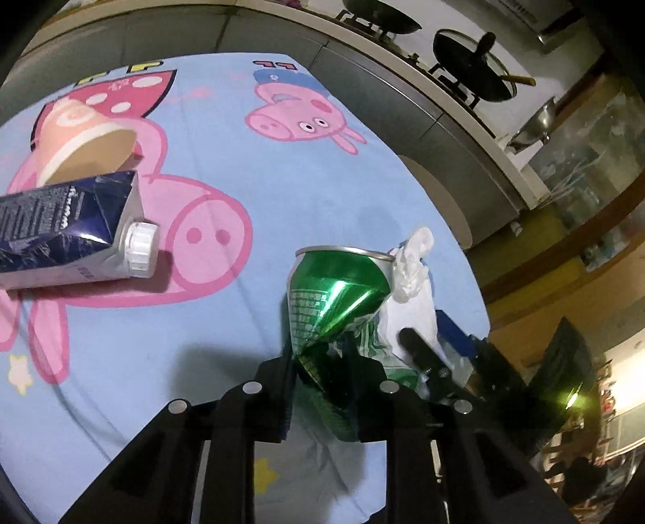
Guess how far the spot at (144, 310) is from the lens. around 4.5 inches
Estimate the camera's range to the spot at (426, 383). around 6.0 inches
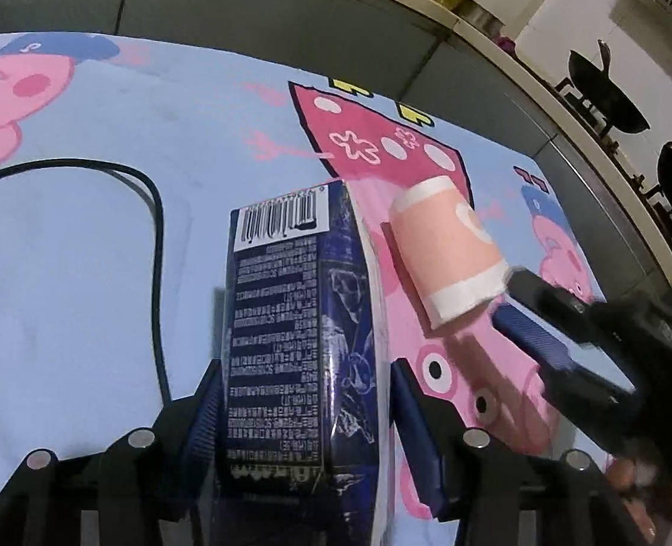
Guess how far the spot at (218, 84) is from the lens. around 10.3 inches
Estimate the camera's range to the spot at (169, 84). around 9.2 inches
